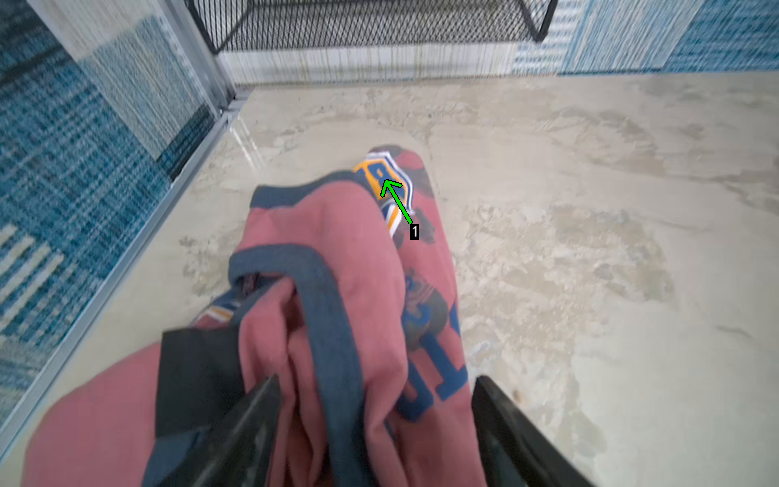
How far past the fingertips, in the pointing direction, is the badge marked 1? About 4.7 inches along the axis.
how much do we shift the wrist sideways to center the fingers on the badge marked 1 Probably 0.4 inches right.
